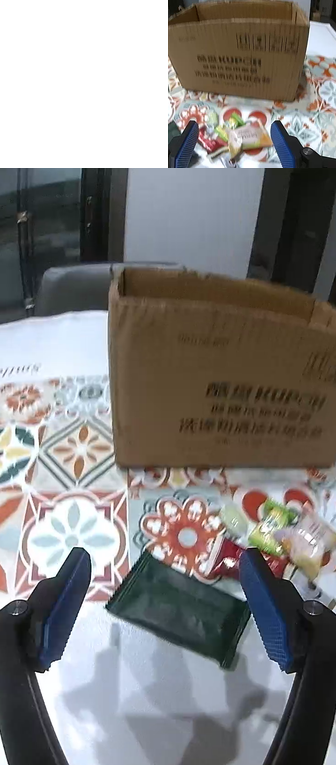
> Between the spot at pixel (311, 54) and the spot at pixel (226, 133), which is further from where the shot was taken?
The spot at pixel (311, 54).
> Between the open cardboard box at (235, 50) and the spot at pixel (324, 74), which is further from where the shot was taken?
The spot at pixel (324, 74).
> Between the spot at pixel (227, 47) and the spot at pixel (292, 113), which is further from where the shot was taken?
The spot at pixel (292, 113).
